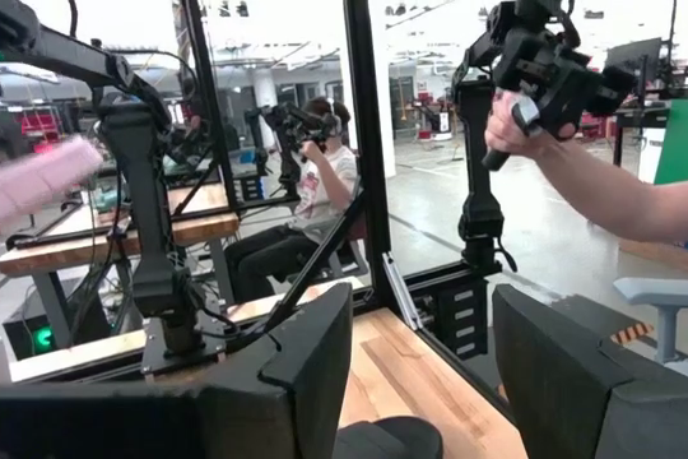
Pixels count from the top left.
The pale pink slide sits 34.3 cm from the gripper's fingertips.
